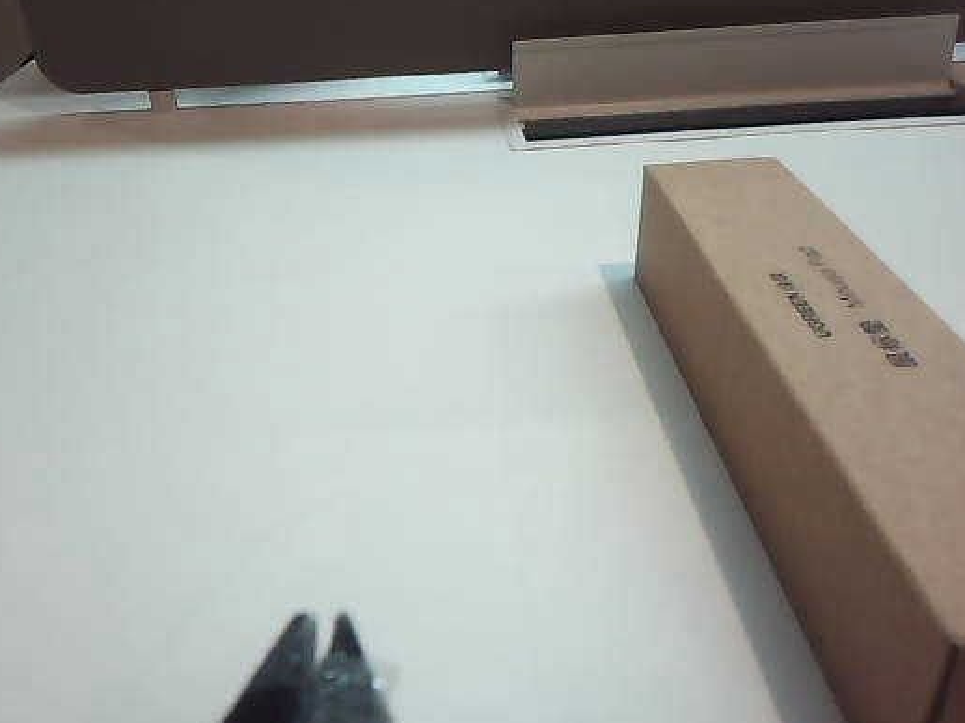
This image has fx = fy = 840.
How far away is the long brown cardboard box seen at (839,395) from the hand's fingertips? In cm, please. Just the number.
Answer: 21.9
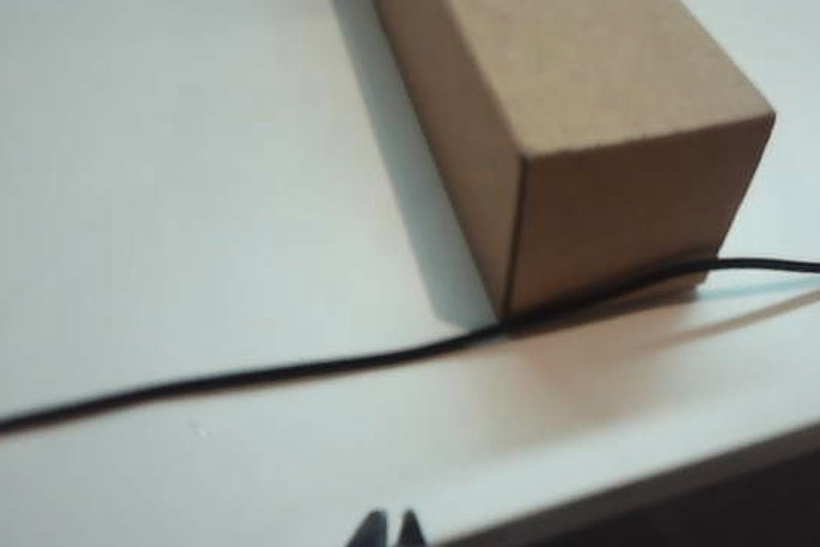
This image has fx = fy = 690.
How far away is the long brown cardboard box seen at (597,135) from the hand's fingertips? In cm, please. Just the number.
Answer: 10.1
